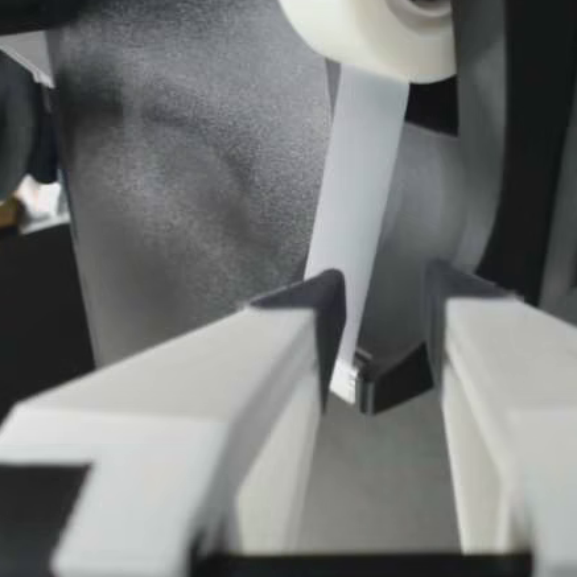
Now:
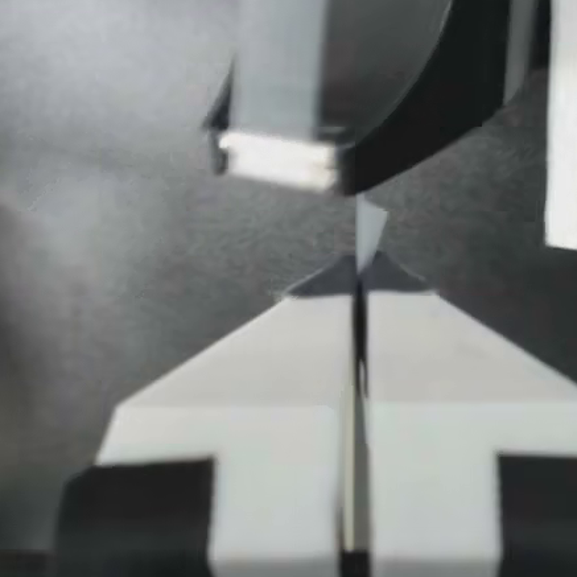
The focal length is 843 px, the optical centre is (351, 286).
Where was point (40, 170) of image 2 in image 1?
[167, 211]
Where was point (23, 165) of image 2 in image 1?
[154, 202]
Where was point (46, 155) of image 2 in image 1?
[174, 201]
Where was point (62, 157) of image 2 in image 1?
[186, 207]
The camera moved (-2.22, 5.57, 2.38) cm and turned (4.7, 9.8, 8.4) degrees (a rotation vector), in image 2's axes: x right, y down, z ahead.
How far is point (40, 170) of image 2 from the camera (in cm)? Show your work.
In image 1: (167, 211)
Lens distortion: small
With the camera's turn undone = (167, 211) rotated by (-4.7, -9.8, -8.4) degrees = (5, 318)
Parallax in y = 318 - 170 = 148 px
Pixels from centre = 318 - 286 = 32 px
Depth = (focal length * move down - pixels from centre * move ahead) / parallax = (843 * 5.57 - 32 * 2.38) / 148 = (4695.51 - 76.16) / 148 = 4619.35 / 148 = 31.2 cm
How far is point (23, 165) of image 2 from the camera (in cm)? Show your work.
In image 1: (154, 202)
Lens distortion: small
With the camera's turn undone = (154, 202) rotated by (-4.7, -9.8, -8.4) degrees = (-10, 311)
Parallax in y = 311 - 165 = 146 px
Pixels from centre = 311 - 286 = 25 px
Depth = (focal length * move down - pixels from centre * move ahead) / parallax = (843 * 5.57 - 25 * 2.38) / 146 = (4695.51 - 59.5) / 146 = 4636.01 / 146 = 31.8 cm
